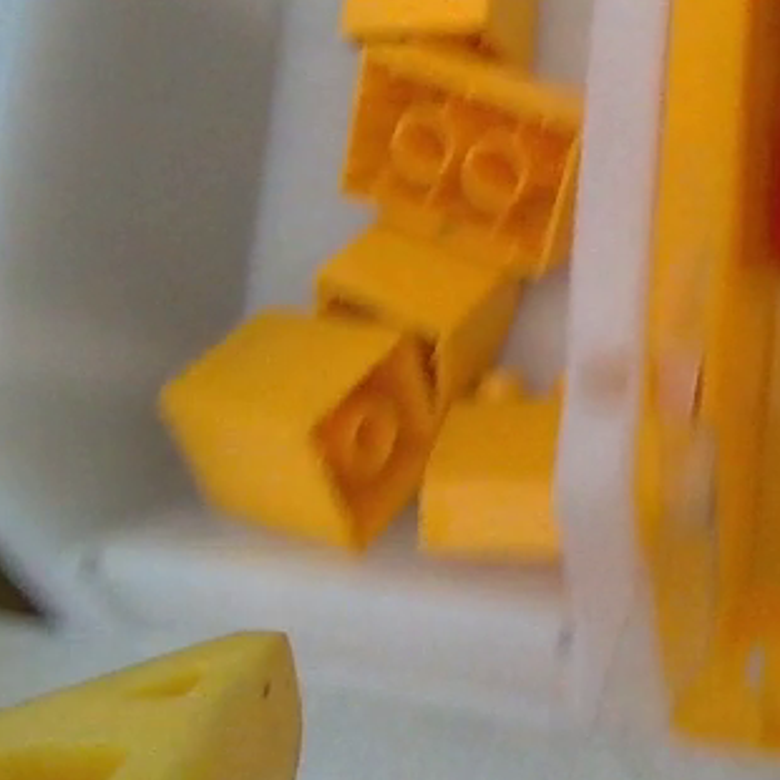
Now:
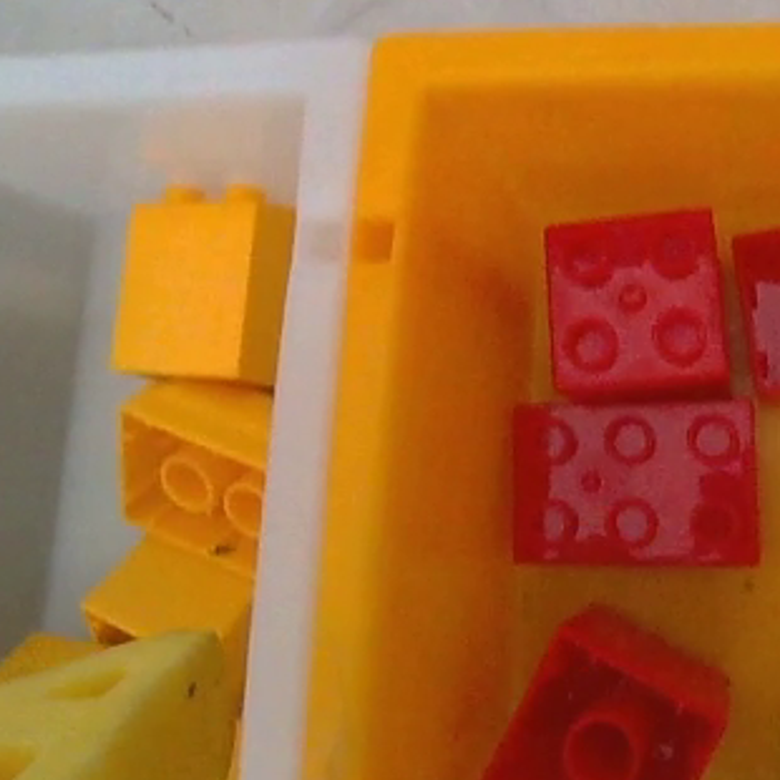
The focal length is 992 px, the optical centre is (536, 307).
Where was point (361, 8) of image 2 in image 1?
hidden
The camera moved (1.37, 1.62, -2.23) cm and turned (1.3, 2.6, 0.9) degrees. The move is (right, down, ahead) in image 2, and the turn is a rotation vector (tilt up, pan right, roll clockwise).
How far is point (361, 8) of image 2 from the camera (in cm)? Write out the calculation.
In image 1: hidden, so can't triangulate
Depth by eye: about 25.3 cm
